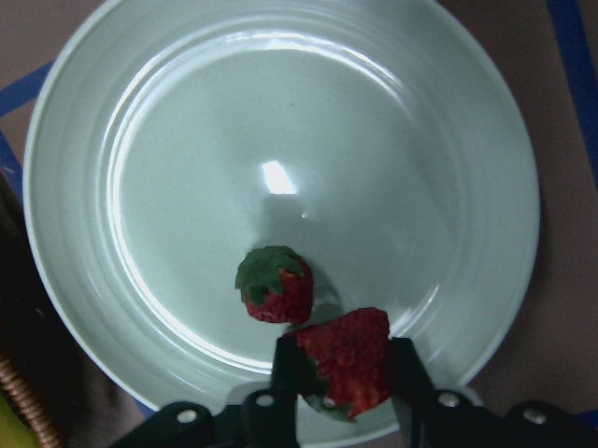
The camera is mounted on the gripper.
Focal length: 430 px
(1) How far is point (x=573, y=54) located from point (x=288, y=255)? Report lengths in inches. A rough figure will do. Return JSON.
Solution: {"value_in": 5}
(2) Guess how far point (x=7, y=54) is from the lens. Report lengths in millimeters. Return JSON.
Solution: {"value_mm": 184}
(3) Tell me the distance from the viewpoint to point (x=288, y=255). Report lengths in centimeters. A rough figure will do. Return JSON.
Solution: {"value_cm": 18}
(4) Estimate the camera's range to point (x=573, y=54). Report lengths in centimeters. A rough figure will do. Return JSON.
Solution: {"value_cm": 16}
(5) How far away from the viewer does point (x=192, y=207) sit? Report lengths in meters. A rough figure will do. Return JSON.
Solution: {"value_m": 0.19}
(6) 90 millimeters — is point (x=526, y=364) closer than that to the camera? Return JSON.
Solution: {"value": false}
